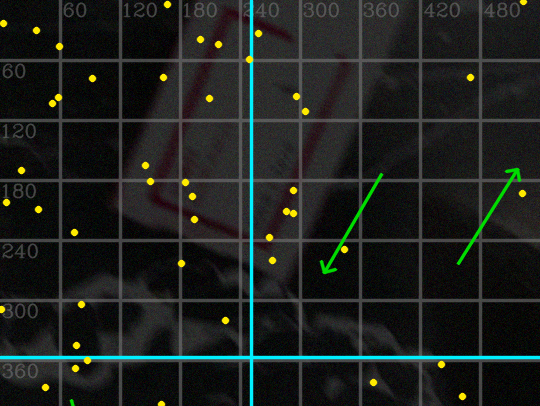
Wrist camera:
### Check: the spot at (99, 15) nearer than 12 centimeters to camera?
no

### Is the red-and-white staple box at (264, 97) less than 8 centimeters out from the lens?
no

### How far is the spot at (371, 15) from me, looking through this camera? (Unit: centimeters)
15.5 centimeters

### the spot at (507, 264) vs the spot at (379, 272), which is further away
the spot at (379, 272)

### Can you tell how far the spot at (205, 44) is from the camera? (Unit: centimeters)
15.7 centimeters

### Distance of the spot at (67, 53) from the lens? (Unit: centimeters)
16.8 centimeters

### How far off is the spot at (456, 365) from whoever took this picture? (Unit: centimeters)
13.3 centimeters

